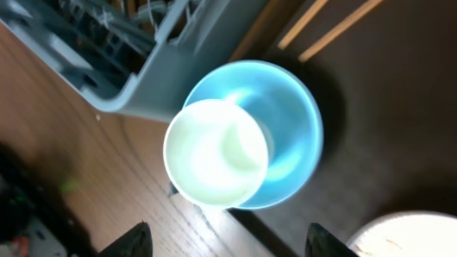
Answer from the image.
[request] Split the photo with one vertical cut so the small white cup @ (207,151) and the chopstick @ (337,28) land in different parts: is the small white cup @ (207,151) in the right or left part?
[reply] Left
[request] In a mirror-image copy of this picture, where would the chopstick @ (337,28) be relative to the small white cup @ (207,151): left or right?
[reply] Left
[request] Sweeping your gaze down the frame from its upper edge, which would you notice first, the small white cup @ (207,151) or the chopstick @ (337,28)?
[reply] The chopstick
